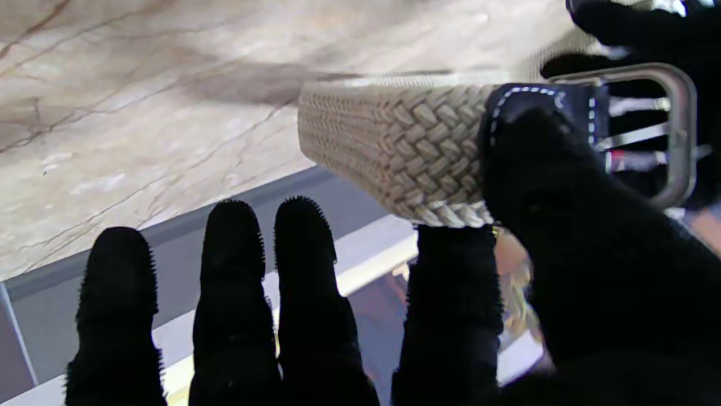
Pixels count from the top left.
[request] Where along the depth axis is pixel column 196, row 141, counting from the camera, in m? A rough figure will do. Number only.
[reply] 0.27
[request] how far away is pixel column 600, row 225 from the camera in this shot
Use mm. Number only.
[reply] 68
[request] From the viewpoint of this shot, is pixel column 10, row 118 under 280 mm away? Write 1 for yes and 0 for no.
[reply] 1
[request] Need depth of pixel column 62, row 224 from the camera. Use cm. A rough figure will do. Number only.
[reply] 28
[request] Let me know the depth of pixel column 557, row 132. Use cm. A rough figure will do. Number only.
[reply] 8
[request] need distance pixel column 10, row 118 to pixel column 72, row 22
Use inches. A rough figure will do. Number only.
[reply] 2
